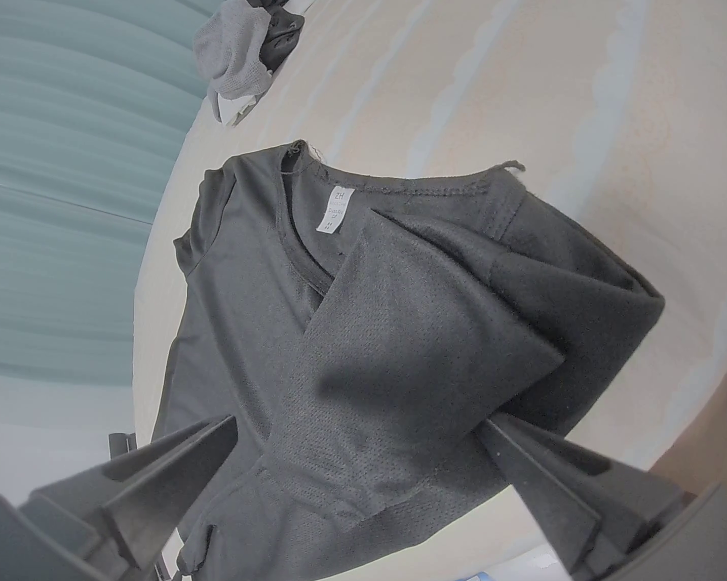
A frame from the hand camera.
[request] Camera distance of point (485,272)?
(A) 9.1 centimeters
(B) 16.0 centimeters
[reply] A
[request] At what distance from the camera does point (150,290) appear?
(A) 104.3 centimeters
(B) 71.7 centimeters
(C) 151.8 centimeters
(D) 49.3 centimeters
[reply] B
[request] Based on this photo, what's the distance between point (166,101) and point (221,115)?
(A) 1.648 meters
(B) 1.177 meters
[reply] B
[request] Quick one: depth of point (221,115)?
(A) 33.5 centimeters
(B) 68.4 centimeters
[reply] A
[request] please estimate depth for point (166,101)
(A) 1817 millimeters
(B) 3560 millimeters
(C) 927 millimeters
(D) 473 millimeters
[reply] C
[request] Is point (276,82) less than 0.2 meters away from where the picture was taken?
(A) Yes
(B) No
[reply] B
